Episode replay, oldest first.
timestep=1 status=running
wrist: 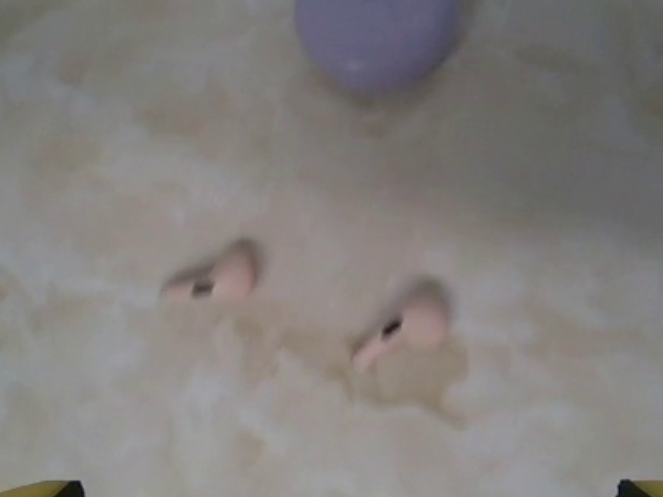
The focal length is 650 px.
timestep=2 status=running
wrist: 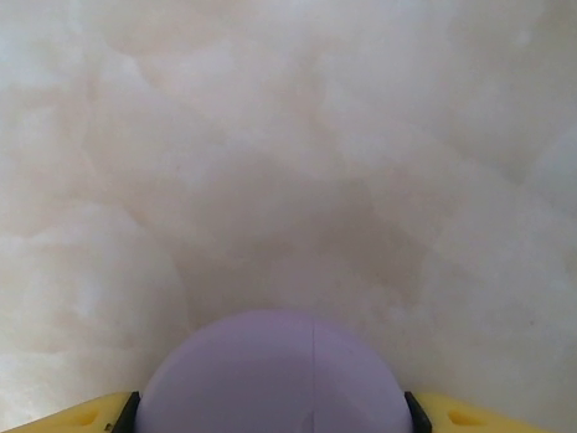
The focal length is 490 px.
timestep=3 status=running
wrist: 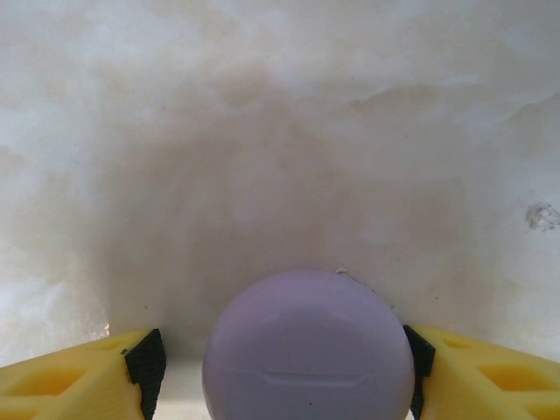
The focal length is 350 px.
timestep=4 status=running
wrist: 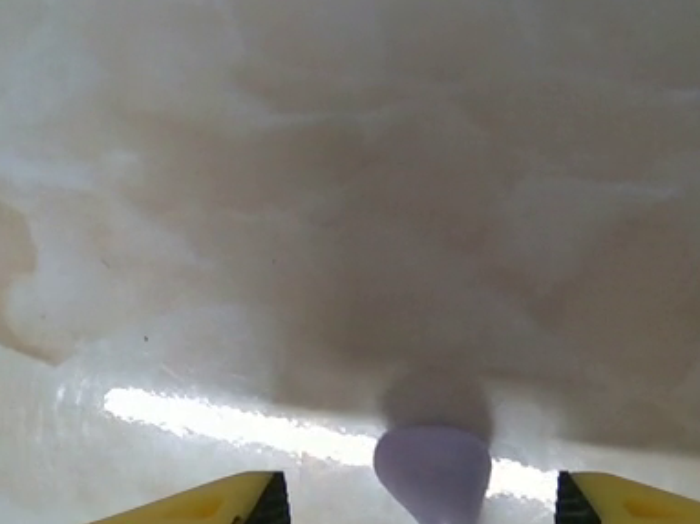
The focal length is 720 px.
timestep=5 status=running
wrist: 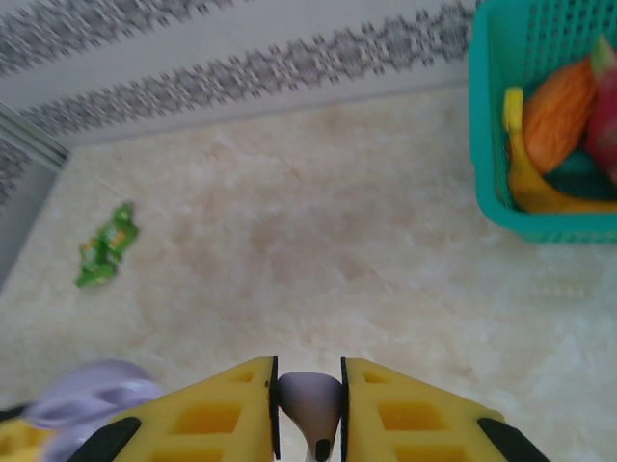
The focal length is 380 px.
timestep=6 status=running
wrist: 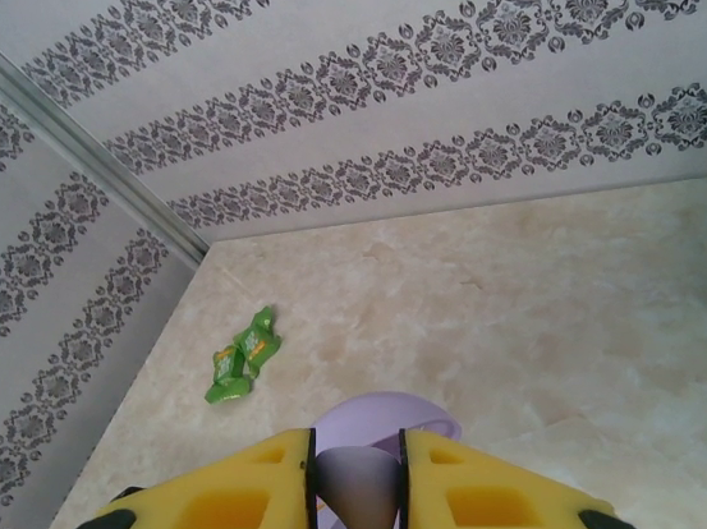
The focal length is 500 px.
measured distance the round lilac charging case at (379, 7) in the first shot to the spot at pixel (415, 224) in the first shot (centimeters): 6.8
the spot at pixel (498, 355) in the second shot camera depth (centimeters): 9.6
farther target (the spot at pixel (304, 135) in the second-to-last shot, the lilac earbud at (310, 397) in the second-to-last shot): spot at pixel (304, 135) in the second-to-last shot
